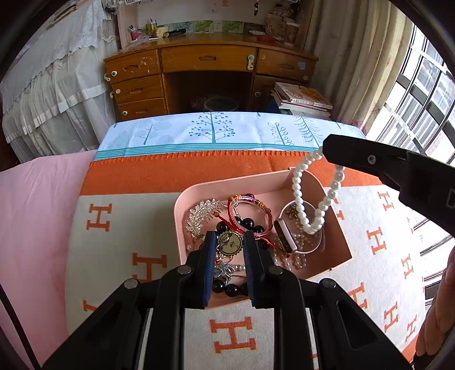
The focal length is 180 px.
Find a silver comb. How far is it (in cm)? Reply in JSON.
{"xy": [203, 212], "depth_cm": 20.2}
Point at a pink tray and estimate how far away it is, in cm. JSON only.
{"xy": [335, 256], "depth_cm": 16.6}
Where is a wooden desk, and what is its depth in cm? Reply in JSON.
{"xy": [210, 65], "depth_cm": 71.9}
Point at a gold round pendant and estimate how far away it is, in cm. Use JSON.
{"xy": [229, 244], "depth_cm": 11.9}
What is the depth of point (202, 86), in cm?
107.5
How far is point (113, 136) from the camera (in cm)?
29.5
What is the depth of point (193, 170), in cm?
25.4
